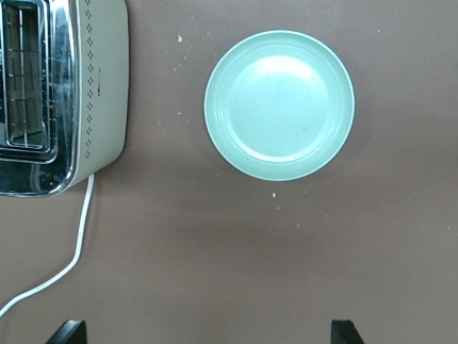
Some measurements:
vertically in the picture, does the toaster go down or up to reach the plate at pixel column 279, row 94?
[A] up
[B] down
[B] down
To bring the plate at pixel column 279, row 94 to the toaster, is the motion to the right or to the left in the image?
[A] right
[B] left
[B] left
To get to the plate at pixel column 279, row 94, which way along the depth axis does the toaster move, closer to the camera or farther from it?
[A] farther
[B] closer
[A] farther
